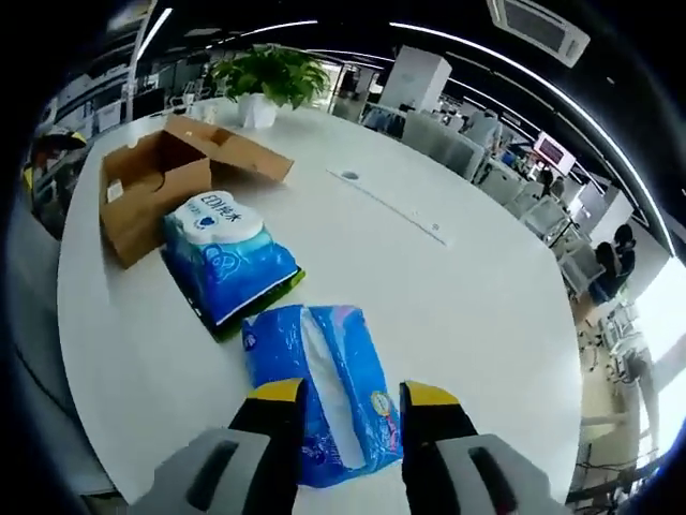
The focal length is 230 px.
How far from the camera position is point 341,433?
104 mm

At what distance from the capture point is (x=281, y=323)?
0.470ft

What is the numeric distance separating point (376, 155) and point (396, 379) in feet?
2.125

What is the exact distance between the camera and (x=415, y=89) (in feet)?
12.423

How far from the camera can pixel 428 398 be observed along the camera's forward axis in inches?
3.36

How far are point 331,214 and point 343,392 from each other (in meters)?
0.278

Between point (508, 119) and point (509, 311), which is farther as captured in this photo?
point (508, 119)

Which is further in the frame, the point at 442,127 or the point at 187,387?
the point at 442,127

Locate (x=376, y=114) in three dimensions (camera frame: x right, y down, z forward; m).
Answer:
(0.438, -3.035, 3.423)

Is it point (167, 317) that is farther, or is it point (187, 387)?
point (167, 317)

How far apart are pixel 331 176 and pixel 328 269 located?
264 millimetres

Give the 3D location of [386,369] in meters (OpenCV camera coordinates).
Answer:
(0.032, 0.088, 0.202)

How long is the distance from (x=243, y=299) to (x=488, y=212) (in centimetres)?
71.8

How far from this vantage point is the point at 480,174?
2358 millimetres

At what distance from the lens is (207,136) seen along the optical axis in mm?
386

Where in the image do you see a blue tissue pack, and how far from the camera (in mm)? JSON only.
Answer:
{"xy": [326, 387], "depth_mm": 123}

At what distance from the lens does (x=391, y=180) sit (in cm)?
51.0

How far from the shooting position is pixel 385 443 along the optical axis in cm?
10.7
